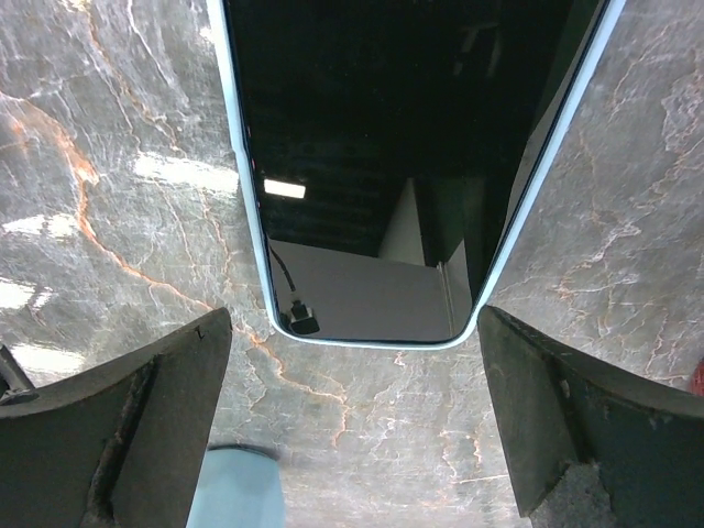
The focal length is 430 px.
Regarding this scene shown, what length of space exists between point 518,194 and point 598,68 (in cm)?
3.3

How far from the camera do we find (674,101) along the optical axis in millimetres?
102

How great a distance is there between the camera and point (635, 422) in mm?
63

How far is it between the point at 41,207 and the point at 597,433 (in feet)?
0.54

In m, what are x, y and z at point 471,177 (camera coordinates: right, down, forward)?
(0.029, -0.022, 0.110)

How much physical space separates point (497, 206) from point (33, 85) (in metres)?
0.12

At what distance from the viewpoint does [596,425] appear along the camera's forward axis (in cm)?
7.4

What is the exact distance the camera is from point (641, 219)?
129 mm

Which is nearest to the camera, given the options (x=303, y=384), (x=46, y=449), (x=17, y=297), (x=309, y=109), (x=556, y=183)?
(x=46, y=449)

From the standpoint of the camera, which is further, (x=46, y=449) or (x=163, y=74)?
(x=163, y=74)

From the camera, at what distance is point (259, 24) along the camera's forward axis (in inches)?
3.37

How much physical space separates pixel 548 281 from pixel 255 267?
0.345 feet

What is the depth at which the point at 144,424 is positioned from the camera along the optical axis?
9.3cm

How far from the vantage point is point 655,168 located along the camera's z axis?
11.6 cm

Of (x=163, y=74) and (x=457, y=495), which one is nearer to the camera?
(x=163, y=74)

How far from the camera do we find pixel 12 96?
4.32 inches

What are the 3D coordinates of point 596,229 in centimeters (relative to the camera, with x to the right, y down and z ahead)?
(7.4, -1.1, 13.3)

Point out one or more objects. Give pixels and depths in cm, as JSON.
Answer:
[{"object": "phone", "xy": [374, 165], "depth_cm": 10.9}]
